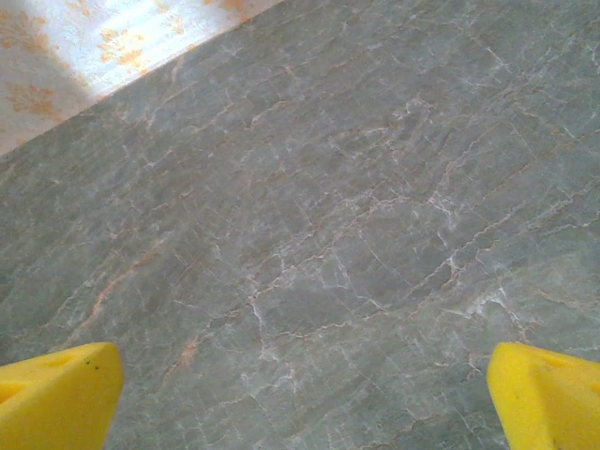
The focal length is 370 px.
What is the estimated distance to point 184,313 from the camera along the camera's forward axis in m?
0.285

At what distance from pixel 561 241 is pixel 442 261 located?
2.60 inches

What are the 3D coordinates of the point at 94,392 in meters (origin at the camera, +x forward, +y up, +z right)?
(0.083, -0.039, -0.048)

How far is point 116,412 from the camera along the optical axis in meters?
0.272

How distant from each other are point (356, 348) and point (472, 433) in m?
0.074

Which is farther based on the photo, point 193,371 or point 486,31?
point 486,31

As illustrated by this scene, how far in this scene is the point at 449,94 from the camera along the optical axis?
276 millimetres

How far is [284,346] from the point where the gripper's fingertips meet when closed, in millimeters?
160

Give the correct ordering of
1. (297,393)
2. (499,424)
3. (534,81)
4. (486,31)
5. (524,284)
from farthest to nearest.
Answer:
(486,31), (534,81), (297,393), (524,284), (499,424)

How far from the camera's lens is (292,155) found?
0.309 meters

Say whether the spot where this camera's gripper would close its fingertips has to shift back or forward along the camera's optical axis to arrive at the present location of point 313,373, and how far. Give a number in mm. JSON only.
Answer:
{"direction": "forward", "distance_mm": 137}

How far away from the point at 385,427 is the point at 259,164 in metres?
0.218

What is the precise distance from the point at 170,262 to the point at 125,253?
0.056 metres

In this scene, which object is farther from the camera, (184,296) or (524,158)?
(184,296)

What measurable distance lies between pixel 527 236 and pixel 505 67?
13.4 cm

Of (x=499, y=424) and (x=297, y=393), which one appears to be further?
(x=297, y=393)

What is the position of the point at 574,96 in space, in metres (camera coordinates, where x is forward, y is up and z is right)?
(0.240, 0.083, 0.179)

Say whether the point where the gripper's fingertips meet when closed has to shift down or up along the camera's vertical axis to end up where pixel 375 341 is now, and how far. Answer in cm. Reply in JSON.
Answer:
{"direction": "down", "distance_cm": 3.9}

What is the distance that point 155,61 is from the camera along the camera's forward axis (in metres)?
0.441

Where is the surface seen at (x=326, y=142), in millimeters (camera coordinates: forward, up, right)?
(301, 65, 19)

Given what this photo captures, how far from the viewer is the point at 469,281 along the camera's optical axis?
0.219 metres

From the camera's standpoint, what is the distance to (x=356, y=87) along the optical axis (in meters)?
0.313

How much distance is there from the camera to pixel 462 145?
0.838ft

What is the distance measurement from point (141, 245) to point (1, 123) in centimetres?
32.2

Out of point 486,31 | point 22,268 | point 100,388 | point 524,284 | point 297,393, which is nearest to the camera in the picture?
point 100,388

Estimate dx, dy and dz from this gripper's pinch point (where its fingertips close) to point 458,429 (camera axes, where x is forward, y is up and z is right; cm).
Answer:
(9.8, -7.5, 8.1)

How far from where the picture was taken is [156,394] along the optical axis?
0.267 metres
